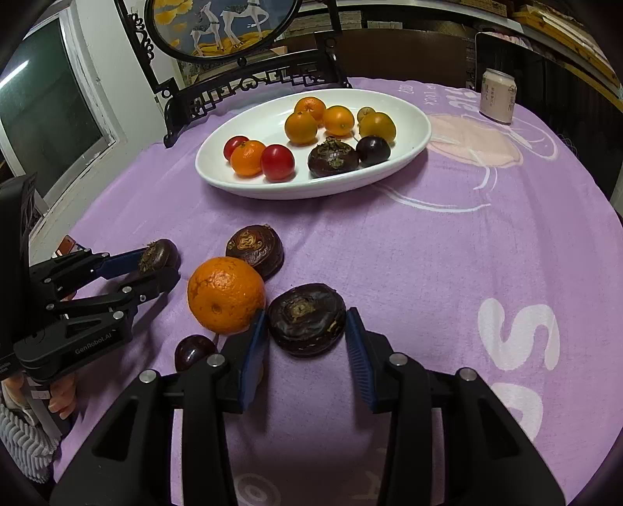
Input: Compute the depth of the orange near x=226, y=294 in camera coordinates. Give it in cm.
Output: 11.3 centimetres.
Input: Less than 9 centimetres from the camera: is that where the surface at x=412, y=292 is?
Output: No.
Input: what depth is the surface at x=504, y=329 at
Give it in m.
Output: 0.101 metres.
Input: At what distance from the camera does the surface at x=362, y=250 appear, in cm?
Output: 15.6 centimetres.
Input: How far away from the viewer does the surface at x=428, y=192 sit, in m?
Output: 0.179 metres.
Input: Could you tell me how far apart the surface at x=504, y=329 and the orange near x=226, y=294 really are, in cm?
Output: 15.9 centimetres.
